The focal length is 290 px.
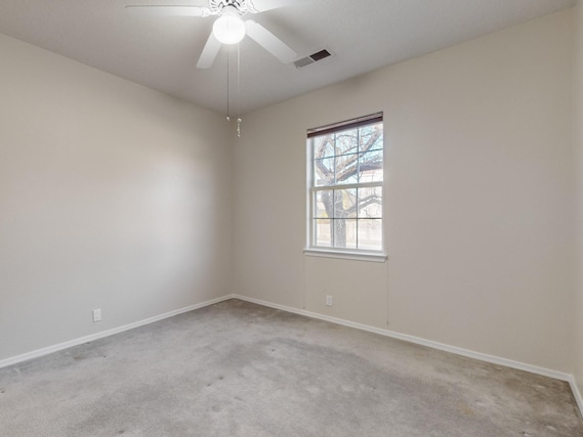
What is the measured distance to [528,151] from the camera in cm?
237

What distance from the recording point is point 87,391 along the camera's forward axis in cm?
196

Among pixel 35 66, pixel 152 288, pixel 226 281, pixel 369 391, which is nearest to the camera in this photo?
pixel 369 391

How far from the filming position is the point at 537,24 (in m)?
2.33

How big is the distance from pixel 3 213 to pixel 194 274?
2039 millimetres

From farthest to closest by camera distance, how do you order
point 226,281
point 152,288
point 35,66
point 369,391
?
point 226,281 > point 152,288 > point 35,66 > point 369,391

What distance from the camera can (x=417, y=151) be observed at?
9.41 ft

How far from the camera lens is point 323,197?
11.9 feet

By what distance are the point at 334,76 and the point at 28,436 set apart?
3.71m

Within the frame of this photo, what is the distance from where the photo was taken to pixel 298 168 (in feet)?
12.2

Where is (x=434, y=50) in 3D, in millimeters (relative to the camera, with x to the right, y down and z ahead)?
(1302, -1535, 2735)

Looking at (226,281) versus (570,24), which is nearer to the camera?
(570,24)

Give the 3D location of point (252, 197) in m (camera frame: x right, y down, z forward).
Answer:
(-0.57, -0.31, 4.18)

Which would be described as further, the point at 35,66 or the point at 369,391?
the point at 35,66

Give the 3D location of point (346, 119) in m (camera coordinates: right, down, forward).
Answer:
(0.61, -1.11, 3.30)

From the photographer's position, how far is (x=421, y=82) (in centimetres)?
283

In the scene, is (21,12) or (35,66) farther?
(35,66)

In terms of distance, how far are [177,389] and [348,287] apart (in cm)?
198

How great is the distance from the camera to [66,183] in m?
2.65

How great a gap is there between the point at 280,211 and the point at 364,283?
1414mm

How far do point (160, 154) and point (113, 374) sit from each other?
2351 millimetres

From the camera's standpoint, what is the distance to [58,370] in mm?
2218

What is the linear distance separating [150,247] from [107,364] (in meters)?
1.34
